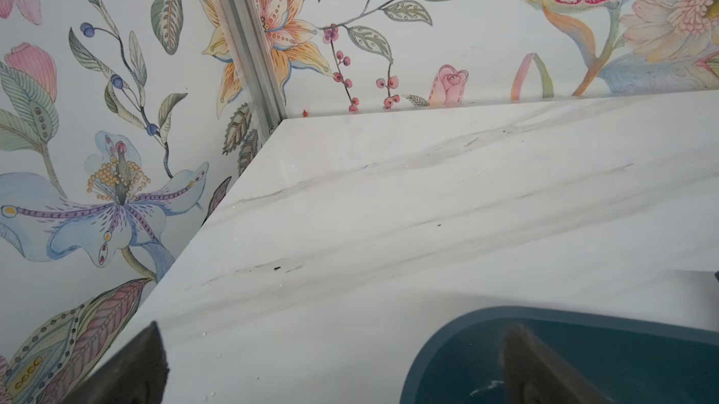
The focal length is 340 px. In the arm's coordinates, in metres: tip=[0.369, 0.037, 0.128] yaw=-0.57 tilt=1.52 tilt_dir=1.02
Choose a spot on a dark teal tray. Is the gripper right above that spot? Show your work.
Dark teal tray: at (643, 357)
Spot straight below the gripper: below the image
Error right in the image ≈ 0.113 m
Error up in the image ≈ 0.022 m
Image right, in the arm's axes = (cos(yaw), sin(yaw)) = (cos(-0.57), sin(-0.57)) = (0.842, -0.540)
Image up, in the arm's axes = (-sin(yaw), cos(yaw)) = (0.540, 0.842)
Move = error right × image right + error up × image up = 0.113 × (0.842, -0.540) + 0.022 × (0.540, 0.842) = (0.107, -0.042) m
Target = tip + move = (0.369, 0.037) + (0.107, -0.042) = (0.476, -0.005) m
Length of the move = √(0.107² + (-0.042)²) = 0.115 m
Lined up (within 0.02 m)? 0.115 ≥ 0.02, so no
